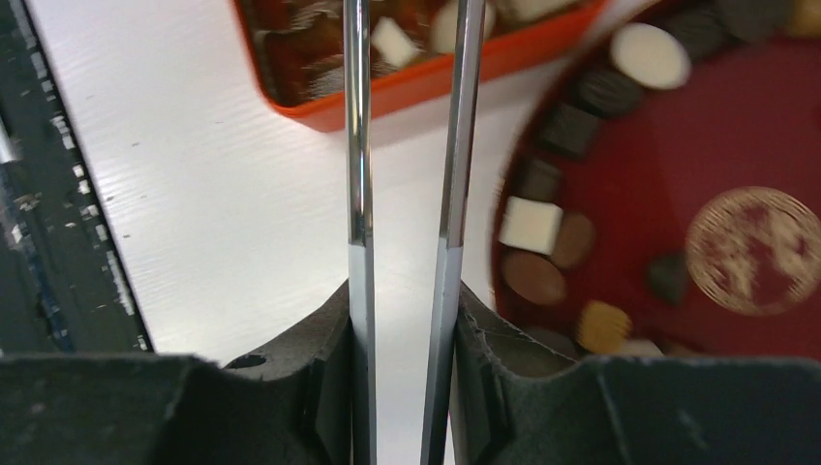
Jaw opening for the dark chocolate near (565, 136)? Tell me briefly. Edge to edge, the dark chocolate near (565, 136) spans 2.7 cm.
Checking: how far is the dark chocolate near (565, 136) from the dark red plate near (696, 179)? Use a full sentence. The 3D distance between the dark chocolate near (565, 136) and the dark red plate near (696, 179) comes to 8.0 cm.
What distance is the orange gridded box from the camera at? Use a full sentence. Relative to the camera, the orange gridded box sits at a depth of 20.6 cm.
